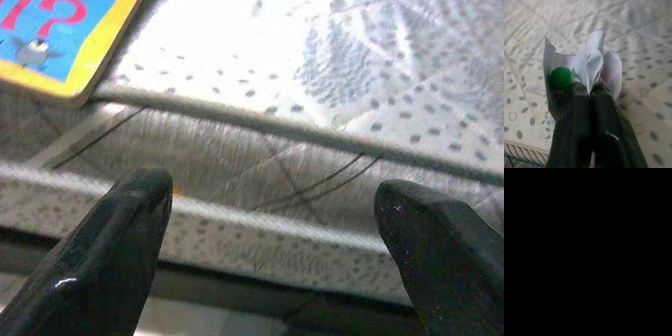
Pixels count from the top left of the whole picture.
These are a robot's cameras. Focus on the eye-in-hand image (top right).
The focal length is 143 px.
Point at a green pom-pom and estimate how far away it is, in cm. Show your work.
Position in the image: (560, 77)
Edges: (560, 67), (560, 90)
Size in the image = 90 - 67 = 23 px
Actual size: about 1.7 cm
Distance = focal length * actual size / size in the image = 143 * 1.7 / 23 = 10.6 cm
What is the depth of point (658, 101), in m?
0.147
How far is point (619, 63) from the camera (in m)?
0.112
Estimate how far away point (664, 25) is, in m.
0.242
